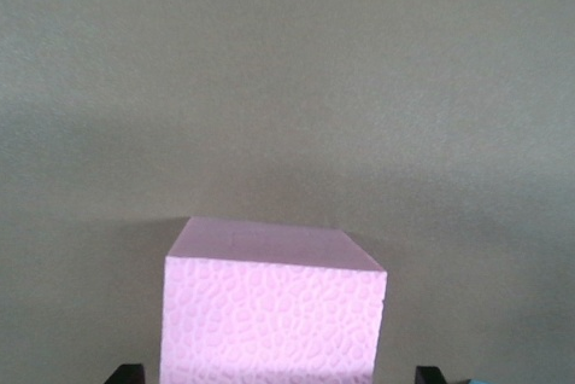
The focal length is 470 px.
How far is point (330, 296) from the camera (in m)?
0.12
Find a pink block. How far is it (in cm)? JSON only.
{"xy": [271, 344], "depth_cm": 11.8}
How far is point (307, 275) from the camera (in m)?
0.12
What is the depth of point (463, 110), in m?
0.19
